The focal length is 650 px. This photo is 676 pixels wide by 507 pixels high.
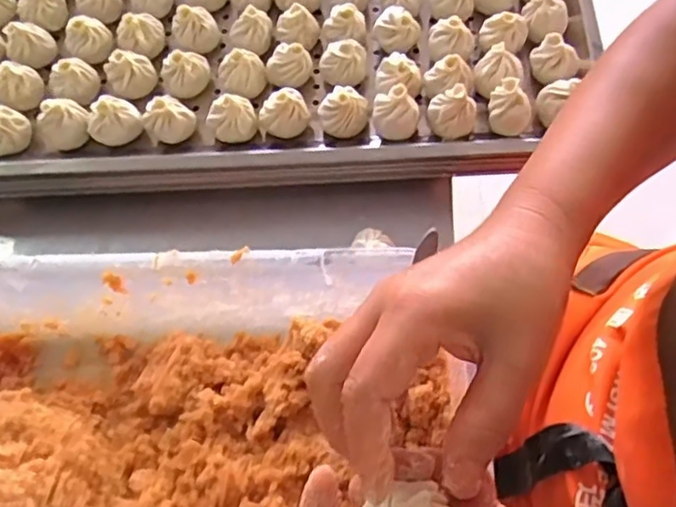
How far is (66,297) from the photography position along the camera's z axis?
0.45 m

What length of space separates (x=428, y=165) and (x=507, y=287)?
11.10 inches

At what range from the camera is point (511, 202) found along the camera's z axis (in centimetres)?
27.4

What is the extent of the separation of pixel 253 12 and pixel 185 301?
0.853 feet

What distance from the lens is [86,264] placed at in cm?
41.1

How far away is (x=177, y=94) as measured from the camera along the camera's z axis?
558mm

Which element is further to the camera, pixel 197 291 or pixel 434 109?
pixel 434 109

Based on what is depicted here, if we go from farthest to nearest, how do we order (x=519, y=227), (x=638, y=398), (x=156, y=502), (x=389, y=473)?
(x=156, y=502) > (x=638, y=398) > (x=519, y=227) > (x=389, y=473)

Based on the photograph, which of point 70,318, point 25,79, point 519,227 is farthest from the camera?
point 25,79

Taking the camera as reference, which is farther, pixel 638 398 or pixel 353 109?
pixel 353 109

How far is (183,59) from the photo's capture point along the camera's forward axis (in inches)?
21.23

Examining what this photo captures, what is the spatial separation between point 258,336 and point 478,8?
347mm

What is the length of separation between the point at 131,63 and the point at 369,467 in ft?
1.41

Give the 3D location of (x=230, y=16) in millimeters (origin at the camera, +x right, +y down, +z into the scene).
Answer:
(-100, -223, 602)

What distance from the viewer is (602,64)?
31.5 centimetres

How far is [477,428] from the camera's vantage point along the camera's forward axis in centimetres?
24.0

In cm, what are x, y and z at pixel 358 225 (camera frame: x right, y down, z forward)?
(1.9, -2.6, 57.1)

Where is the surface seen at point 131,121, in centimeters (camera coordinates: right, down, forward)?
(-16.6, -10.9, 53.2)

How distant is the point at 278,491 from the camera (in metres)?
0.41

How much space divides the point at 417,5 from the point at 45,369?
0.43m

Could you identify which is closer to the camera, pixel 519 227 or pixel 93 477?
pixel 519 227

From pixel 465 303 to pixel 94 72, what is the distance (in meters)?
0.45

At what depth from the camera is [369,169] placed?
519 millimetres
